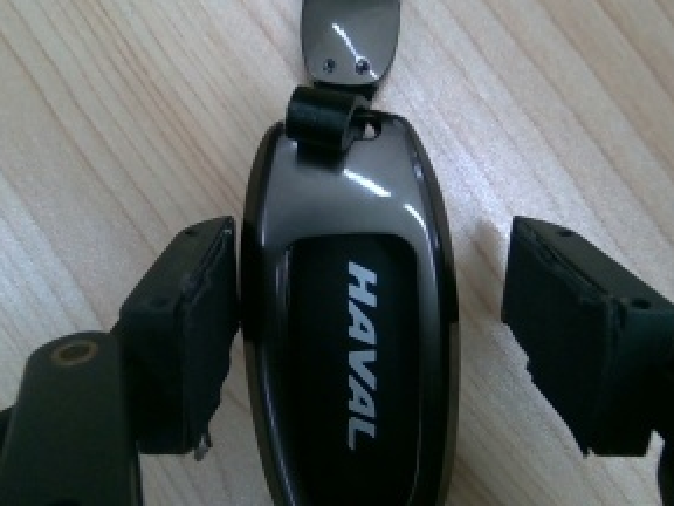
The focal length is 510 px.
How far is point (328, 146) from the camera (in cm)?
7.9
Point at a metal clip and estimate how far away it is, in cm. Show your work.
Position in the image: (349, 15)
Edge pixels: (302, 15), (398, 21)
Size in pixels = sqrt((398 - 302)^2 + (21 - 15)^2) = 96 px
Real size: about 2.0 cm
Distance from the camera = focal length * real size / size in pixels = 510 * 2.0 / 96 = 10.6 cm
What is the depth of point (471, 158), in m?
0.11
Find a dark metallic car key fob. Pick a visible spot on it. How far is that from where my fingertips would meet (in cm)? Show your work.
Where the fingertips would meet: pixel (369, 254), depth: about 11.2 cm
Dark metallic car key fob: pixel (349, 289), depth: about 8.2 cm
Forward = object depth - fingertip depth = 8.2 - 11.2 = -3.0 cm
Right of the fingertips: about -0.6 cm
Down from the fingertips: about 0.4 cm
Total distance = sqrt(forward^2 + right^2 + down^2) = sqrt((-3.0)^2 + (-0.6)^2 + 0.4^2) = 3.1 cm
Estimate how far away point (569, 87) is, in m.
0.11
